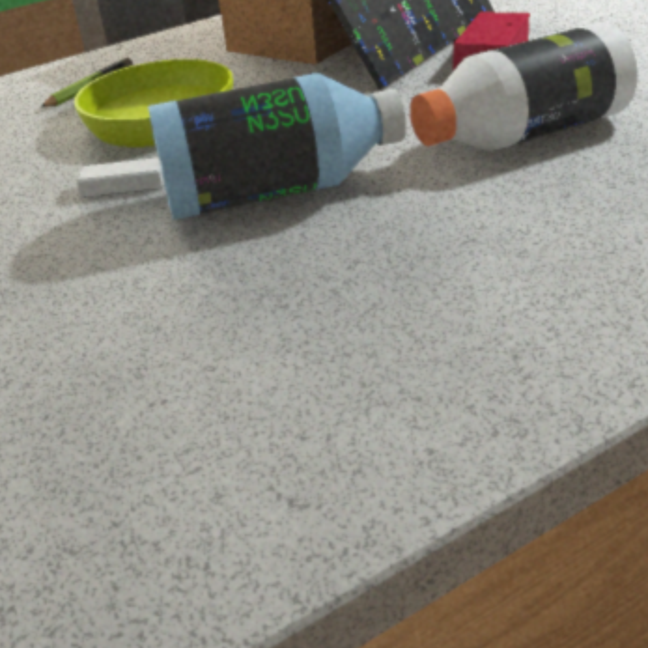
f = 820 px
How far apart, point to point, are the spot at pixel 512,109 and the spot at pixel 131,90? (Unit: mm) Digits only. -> 299
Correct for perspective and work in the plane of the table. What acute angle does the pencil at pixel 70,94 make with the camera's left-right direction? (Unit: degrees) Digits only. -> 57
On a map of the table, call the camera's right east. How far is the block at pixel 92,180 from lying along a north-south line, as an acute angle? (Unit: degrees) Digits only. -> 90
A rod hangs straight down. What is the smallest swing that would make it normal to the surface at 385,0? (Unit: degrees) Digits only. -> 58
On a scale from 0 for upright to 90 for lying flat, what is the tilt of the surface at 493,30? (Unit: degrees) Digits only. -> 90
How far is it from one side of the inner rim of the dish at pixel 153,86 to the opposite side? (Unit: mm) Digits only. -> 109
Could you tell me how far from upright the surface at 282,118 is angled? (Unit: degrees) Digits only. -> 44
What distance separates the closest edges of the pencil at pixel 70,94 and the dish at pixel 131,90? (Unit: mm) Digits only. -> 41
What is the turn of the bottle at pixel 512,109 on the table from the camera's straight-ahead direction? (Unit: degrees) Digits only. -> 69
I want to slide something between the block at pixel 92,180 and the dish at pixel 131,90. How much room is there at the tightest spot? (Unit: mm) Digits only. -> 38
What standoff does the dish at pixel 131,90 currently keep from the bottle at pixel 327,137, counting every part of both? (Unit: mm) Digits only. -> 58
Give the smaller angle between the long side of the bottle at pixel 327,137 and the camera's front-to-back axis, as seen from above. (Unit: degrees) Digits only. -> 78
